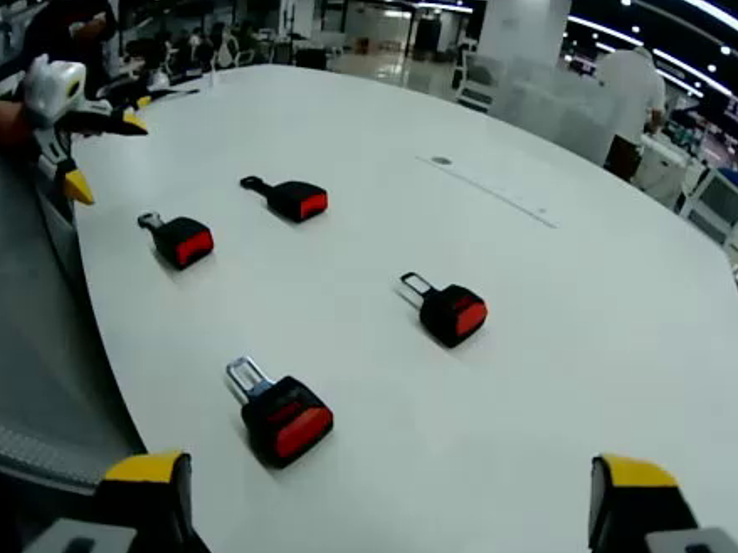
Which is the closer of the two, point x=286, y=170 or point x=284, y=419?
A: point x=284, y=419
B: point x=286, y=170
A
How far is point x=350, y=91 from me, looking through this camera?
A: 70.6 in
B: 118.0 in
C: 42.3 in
C
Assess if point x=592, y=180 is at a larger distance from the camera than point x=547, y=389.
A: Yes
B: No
A
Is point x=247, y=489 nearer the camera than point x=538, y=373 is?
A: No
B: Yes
B
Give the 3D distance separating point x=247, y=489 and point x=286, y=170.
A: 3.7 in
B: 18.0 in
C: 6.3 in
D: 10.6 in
B
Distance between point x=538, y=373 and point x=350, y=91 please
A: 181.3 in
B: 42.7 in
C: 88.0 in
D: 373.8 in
B
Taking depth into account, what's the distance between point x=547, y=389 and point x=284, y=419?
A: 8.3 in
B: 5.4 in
A
